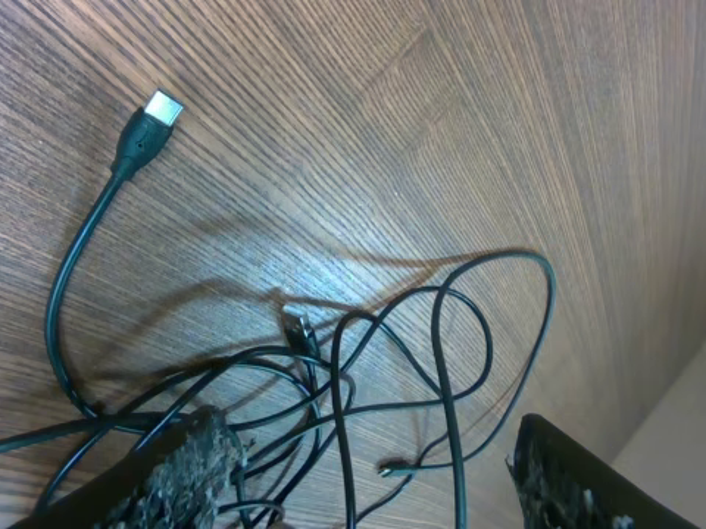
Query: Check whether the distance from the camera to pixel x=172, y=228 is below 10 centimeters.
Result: Nope
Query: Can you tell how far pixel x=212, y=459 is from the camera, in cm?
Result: 9.2 centimeters
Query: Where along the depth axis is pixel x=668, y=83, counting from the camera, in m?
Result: 0.321 meters
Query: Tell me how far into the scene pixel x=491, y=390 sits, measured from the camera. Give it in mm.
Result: 385 millimeters
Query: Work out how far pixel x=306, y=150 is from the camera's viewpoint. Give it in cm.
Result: 18.2 centimeters
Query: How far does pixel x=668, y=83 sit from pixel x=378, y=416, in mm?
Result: 304 millimeters
